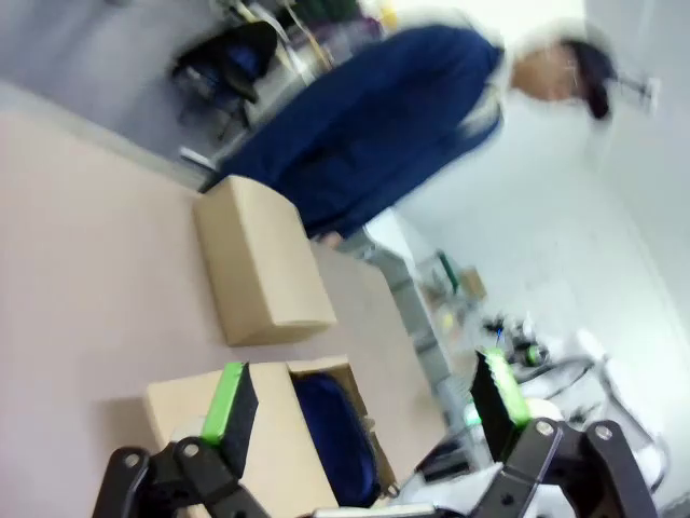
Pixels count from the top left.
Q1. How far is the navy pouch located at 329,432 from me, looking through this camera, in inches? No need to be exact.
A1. Roughly 21 in.

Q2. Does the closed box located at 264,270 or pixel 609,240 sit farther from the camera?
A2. Pixel 609,240 is more distant.

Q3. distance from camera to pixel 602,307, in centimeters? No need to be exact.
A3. It's about 319 cm away.

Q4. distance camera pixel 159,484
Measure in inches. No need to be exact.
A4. The depth is 3 in.

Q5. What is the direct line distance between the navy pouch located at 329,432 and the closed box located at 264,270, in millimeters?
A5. 254 mm

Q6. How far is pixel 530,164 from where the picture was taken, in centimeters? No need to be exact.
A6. It's about 358 cm away.

